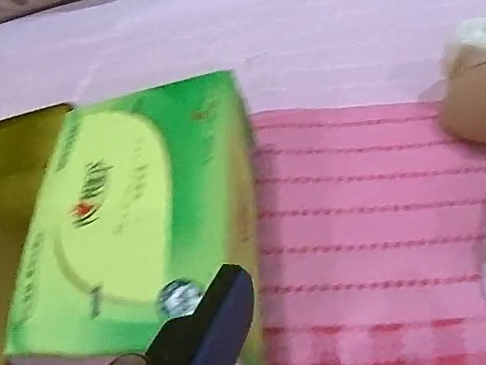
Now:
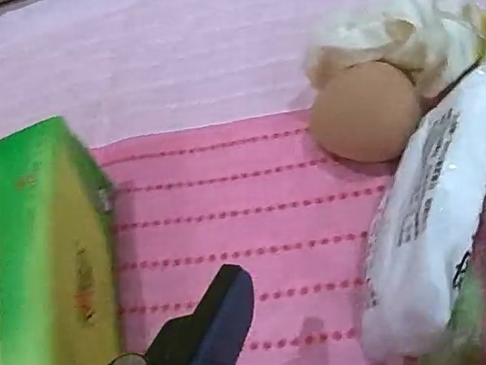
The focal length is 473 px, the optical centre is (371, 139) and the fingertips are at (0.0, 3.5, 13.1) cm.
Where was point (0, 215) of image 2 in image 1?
[174, 140]
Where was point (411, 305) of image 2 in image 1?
out of view
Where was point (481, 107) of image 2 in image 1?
out of view
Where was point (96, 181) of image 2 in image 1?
[247, 137]
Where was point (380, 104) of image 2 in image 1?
out of view
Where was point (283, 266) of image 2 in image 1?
[415, 221]
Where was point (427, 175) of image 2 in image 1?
out of view
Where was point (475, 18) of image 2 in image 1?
out of view
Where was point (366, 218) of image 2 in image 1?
out of view
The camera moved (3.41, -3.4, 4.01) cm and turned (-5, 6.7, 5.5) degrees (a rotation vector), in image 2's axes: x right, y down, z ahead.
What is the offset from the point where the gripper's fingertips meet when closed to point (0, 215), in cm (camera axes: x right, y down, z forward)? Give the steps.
Same point in image 1: (174, 140)
Lens distortion: too large to triangulate
Estimated depth ~ 13.7 cm
Right of the camera ~ -14.1 cm
Down from the camera ~ 2.9 cm
From the fingertips = (right, down, depth) - fingertips = (-14.1, 2.9, 13.7) - (0.0, 3.5, 13.1) = (-14.1, -0.6, 0.6) cm
Would closing now pinch that exact spot? no
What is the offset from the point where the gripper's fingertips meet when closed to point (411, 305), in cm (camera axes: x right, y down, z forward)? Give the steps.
Same point in image 1: out of view, so can't triangulate
Estimated depth ~ 13.4 cm
Right of the camera ~ 1.2 cm
Down from the camera ~ 4.9 cm
From the fingertips = (right, down, depth) - fingertips = (1.2, 4.9, 13.4) - (0.0, 3.5, 13.1) = (1.2, 1.4, 0.3) cm
Would closing now pinch that exact spot? maybe
